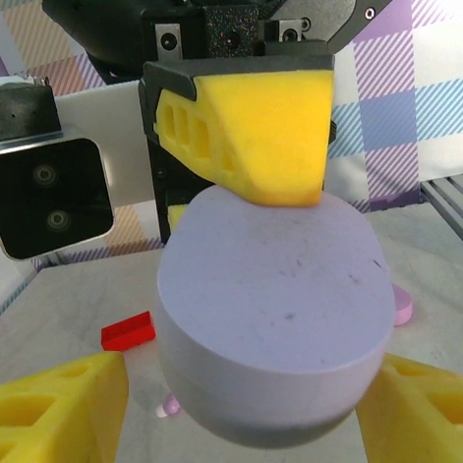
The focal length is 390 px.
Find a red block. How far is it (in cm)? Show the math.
Position in the image: (131, 332)
Edges: (122, 320), (132, 346)
Span in the image = √((132 − 122)² + (346 − 320)²) = 28 px
Real span ≈ 3.5 cm
Depth = focal length × real span ÷ span in the image = 390 × 3.5 ÷ 28 = 48.8 cm
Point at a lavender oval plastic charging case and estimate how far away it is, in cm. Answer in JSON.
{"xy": [273, 316], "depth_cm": 6.4}
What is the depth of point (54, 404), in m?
0.07
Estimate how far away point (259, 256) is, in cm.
7.4
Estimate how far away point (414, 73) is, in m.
0.61
